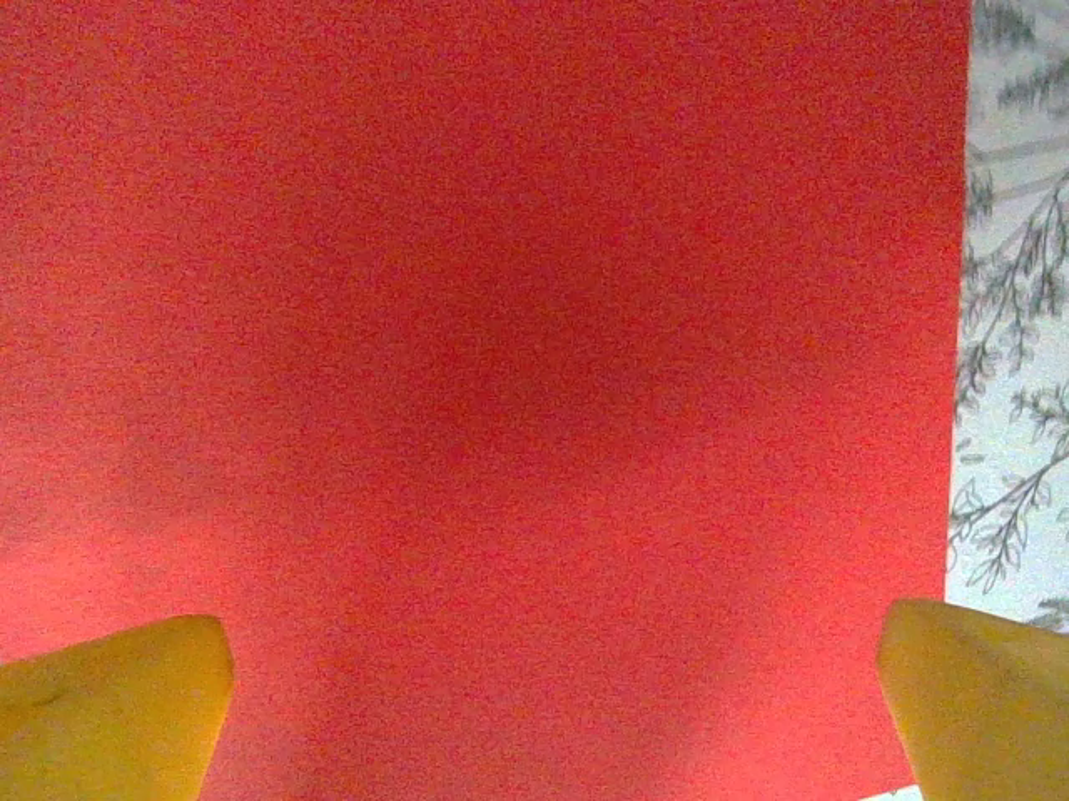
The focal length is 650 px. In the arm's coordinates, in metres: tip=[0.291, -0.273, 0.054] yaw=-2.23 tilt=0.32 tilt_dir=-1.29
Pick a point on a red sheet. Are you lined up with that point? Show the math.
Red sheet: at (488, 351)
Going straight down, the gripper lands at: (514, 537)
Error right in the picture ~ -0.004 m
Error up in the picture ~ 0.038 m
Picture right, in the arm's axes = (cos(yaw), sin(yaw)) = (cos(-2.23), sin(-2.23)) = (-0.612, -0.790)
Picture up, in the arm's axes = (-sin(yaw), cos(yaw)) = (0.790, -0.612)
Move = error right * picture right + error up * picture up = -0.004 * (-0.612, -0.790) + 0.038 * (0.790, -0.612) = (0.032, -0.020) m
Target = tip + move = (0.291, -0.273) + (0.032, -0.020) = (0.323, -0.293) m
Length of the move = sqrt(0.032**2 + (-0.020)**2) = 0.038 m
Lined up (within 0.02 m)? 0.038 >= 0.02, so no
